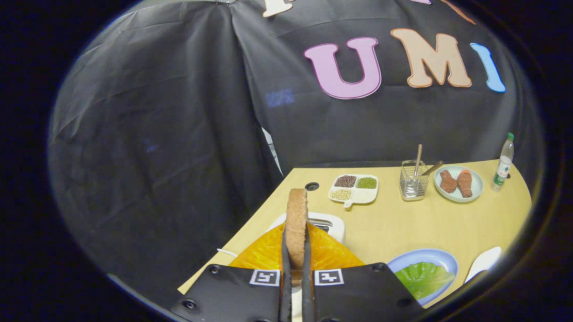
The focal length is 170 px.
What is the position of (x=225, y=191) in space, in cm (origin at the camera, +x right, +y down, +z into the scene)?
(-26.7, 15.3, 68.9)

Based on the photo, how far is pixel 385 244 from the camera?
0.993ft

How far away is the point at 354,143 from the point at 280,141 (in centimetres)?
37.1

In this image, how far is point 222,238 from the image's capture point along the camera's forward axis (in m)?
0.655

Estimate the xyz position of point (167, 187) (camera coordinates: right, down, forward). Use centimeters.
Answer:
(-43.4, 11.1, 49.5)

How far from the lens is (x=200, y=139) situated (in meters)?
0.605

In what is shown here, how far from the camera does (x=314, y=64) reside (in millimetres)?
648

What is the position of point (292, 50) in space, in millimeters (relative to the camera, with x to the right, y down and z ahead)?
(16, -609, 650)

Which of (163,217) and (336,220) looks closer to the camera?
(336,220)

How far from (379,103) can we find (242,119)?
2.045ft

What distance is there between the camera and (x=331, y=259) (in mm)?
83

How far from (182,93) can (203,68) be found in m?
0.172

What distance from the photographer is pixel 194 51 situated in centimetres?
51.5

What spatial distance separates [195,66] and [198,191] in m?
0.608

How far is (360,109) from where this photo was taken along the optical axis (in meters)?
0.657

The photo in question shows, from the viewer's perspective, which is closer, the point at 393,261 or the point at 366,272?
the point at 366,272

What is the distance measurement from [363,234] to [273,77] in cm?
82.5

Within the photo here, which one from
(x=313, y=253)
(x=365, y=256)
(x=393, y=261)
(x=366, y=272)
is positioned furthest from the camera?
(x=365, y=256)

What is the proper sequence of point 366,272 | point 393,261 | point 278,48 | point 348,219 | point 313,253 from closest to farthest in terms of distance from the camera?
point 366,272 → point 313,253 → point 393,261 → point 348,219 → point 278,48

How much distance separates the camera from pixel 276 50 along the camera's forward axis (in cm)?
67.3

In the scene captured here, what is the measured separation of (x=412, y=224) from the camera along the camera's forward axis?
0.319 metres

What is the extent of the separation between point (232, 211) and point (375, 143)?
0.743 meters

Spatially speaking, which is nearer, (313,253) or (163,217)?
(313,253)
